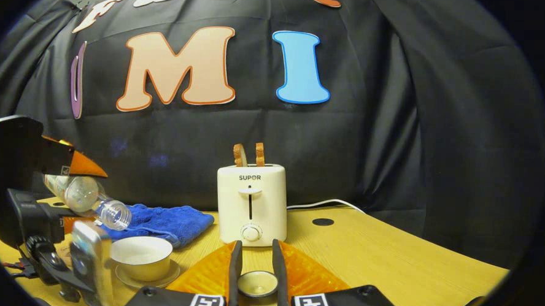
For the white teacup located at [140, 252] to get to the white toaster, it must be dragged across the image to the right.
Sliding the white teacup over to the white toaster would move it in the image in this vertical direction: up.
Pushing the white teacup to the white toaster moves it, in depth from the camera, farther
